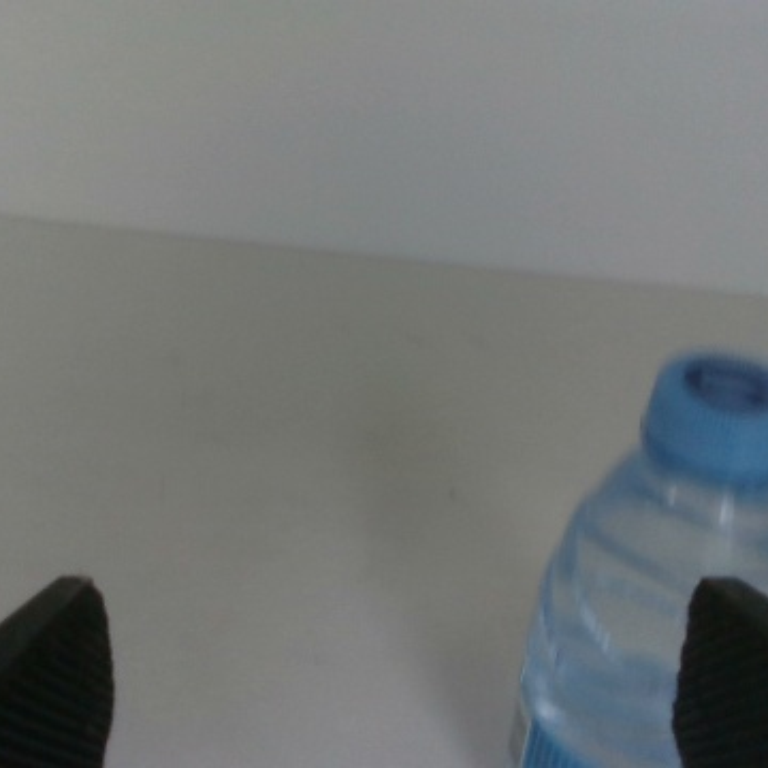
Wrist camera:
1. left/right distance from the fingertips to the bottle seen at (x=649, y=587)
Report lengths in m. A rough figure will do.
Right by 0.06 m
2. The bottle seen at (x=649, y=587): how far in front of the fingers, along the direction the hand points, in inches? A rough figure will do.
Roughly 3 in
